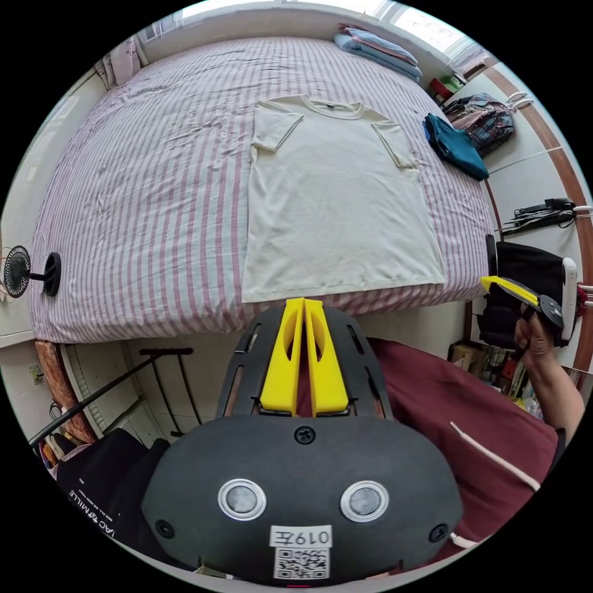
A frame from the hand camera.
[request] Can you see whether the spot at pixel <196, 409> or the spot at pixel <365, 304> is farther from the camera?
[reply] Between the spot at pixel <196, 409> and the spot at pixel <365, 304>, the greater distance from the camera belongs to the spot at pixel <196, 409>.
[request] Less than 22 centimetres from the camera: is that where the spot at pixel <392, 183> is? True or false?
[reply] False.
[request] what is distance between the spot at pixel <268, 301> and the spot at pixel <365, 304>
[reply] distance from the spot at pixel <268, 301> to the spot at pixel <365, 304> is roughly 23.9 centimetres
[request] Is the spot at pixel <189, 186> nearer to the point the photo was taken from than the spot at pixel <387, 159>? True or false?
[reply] True.
